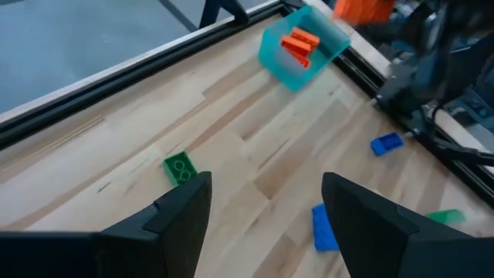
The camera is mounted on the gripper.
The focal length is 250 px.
Should a hand pushing the blue block at <325, 240> toward the gripper rest on its right side, camera's view?
yes
Assuming the lens faces south, is the blue block at <325, 240> west or east of the green block at <179, 168>?
west
If the photo were flipped upside down, which of the blue block at <325, 240> or the green block at <179, 168> would end up nearer the top edge?
the blue block
